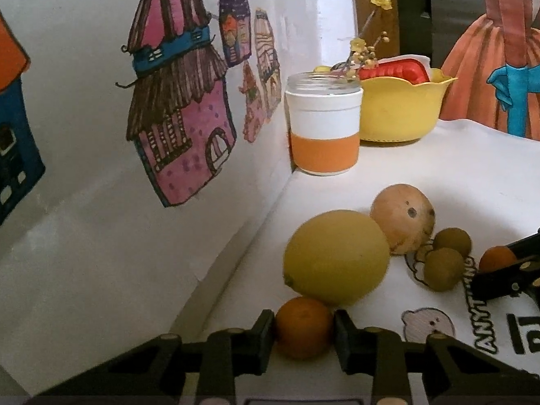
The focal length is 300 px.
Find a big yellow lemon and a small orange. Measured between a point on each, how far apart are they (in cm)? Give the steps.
Big yellow lemon: at (335, 260), depth ≈ 15.6 cm
Small orange: at (304, 321), depth ≈ 14.4 cm
Gap in the image plane ≈ 3.3 cm
Depth gap = 15.6 − 14.4 = 1.2 cm
Total distance = √(gap in the image plane² + depth gap²) = √(3.3² + 1.2²) = 3.5 cm
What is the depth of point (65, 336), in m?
0.077
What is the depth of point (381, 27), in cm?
43.3
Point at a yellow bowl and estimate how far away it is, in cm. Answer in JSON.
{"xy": [399, 109], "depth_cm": 33.8}
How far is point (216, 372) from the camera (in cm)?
7.6
